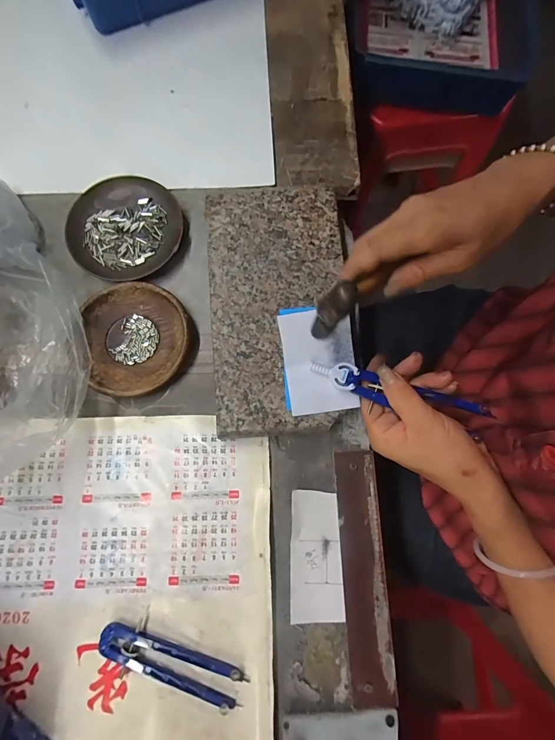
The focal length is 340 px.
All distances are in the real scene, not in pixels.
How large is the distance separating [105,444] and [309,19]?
562 mm

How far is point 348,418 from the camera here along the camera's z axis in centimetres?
32.7

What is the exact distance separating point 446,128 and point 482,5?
0.239 m

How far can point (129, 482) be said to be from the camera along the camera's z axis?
0.315 m

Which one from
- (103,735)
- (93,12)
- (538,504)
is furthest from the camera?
(93,12)

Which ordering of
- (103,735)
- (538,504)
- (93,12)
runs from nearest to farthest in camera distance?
1. (538,504)
2. (103,735)
3. (93,12)

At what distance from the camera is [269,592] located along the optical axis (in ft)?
0.948

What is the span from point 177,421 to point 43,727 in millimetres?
266

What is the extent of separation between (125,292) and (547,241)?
0.496m

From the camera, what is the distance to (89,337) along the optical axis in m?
0.332

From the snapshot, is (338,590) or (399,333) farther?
(399,333)

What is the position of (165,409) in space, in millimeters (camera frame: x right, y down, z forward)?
(-109, 39, 327)

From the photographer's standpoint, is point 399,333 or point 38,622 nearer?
point 38,622

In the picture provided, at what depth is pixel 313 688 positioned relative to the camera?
0.284m

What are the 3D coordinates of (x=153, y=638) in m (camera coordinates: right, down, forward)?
(-0.105, 0.229, 0.287)

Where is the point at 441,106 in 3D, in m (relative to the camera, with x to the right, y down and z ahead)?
(0.270, -0.432, 0.555)

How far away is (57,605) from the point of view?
0.966 feet

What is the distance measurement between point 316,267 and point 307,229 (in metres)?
0.042

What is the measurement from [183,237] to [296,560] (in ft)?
1.098

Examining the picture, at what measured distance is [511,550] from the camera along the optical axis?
0.261m

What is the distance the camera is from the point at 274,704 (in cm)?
27.9

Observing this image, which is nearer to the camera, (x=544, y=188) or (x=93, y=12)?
(x=544, y=188)

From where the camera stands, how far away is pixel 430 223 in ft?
0.732
